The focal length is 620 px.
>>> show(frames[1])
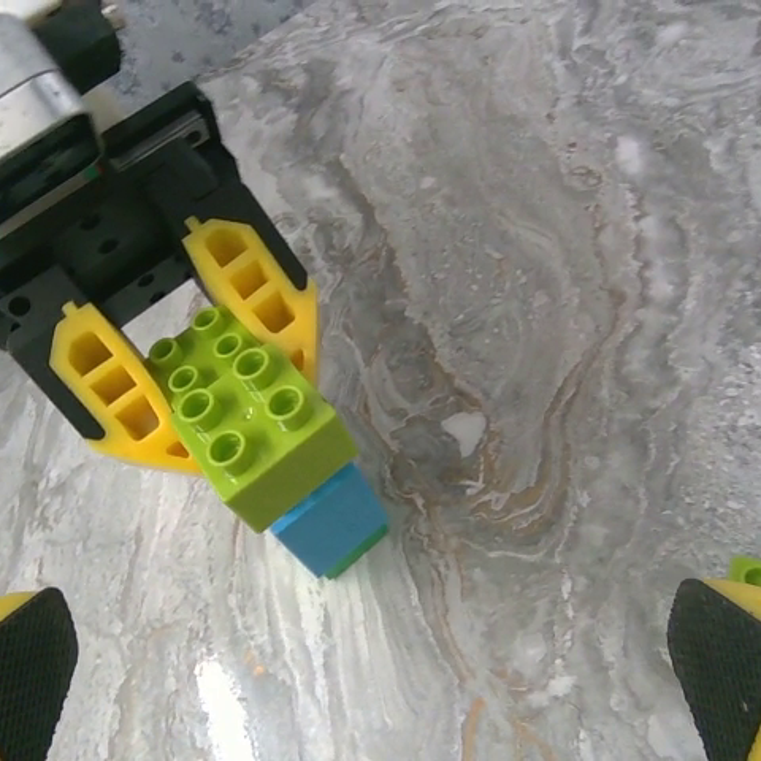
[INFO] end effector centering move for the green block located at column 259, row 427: 0.025 m left, 0.002 m up
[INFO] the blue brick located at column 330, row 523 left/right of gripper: left
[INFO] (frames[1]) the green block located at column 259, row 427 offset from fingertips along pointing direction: 0.054 m
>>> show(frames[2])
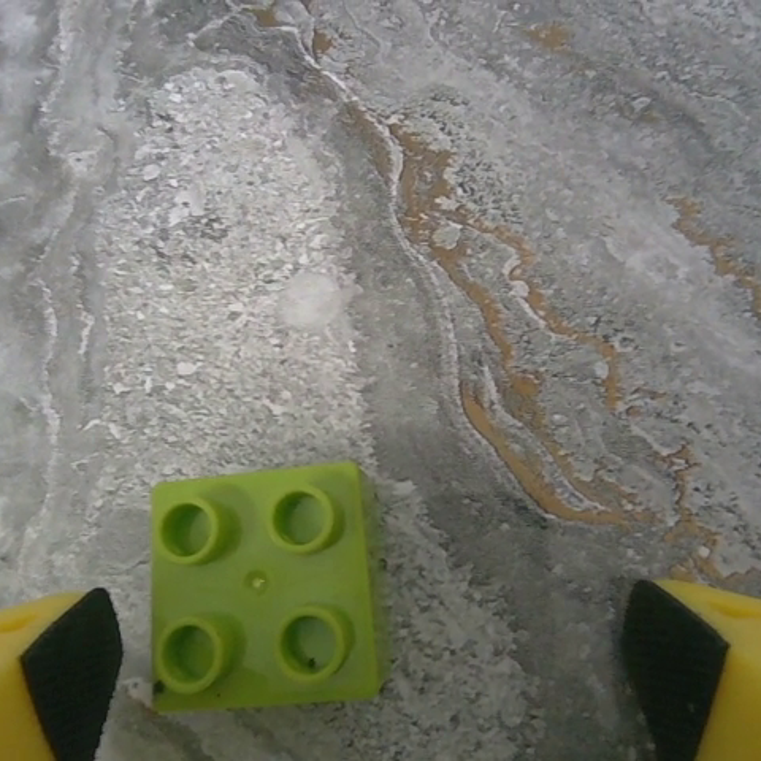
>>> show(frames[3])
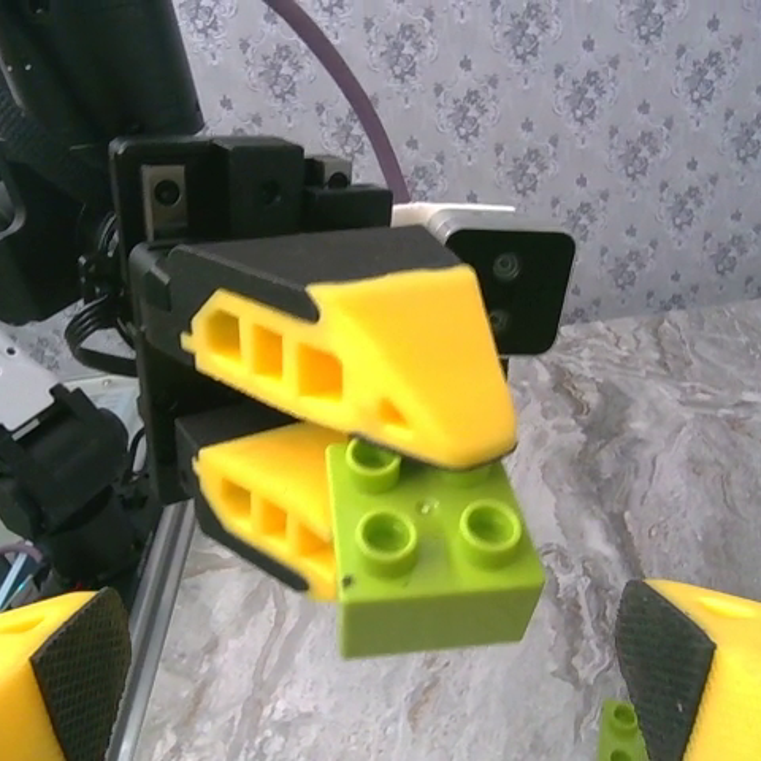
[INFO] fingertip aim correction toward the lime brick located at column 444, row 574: 0.011 m right, 0.006 m up
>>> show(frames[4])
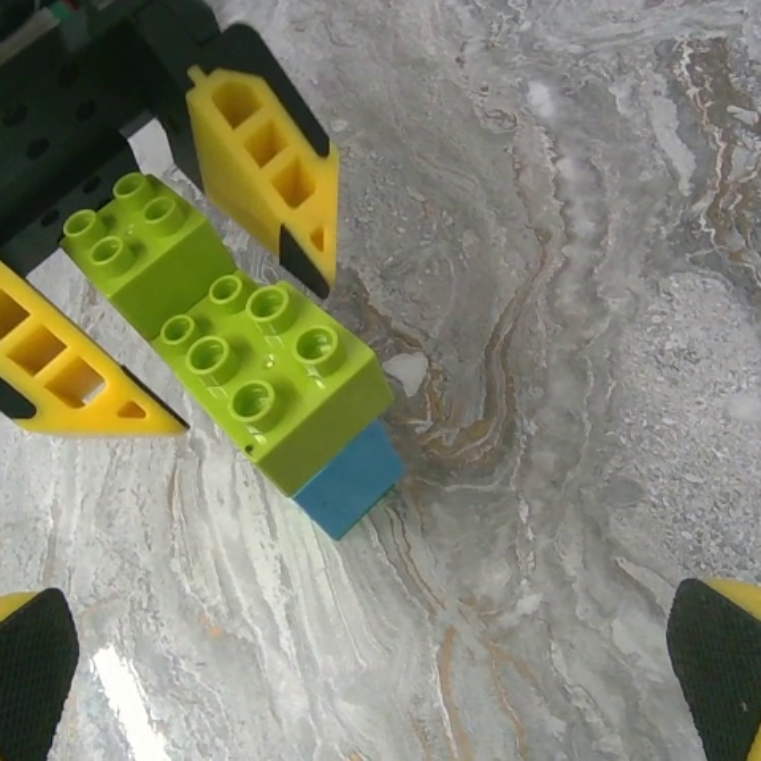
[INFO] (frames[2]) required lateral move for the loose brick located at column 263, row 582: left
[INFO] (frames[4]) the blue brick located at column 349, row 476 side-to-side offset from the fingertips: 0.005 m left
